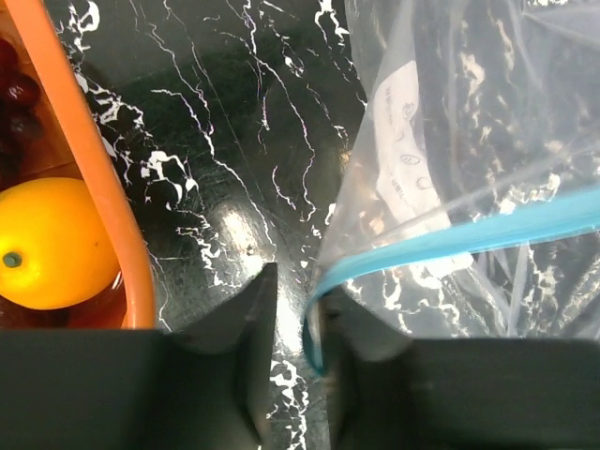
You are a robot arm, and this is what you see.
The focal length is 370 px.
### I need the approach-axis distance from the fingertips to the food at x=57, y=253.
Looks like 1.3 cm.

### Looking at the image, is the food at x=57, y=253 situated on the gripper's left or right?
Left!

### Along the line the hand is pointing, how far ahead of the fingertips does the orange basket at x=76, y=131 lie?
Estimated 1.5 cm.

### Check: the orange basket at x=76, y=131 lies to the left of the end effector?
yes

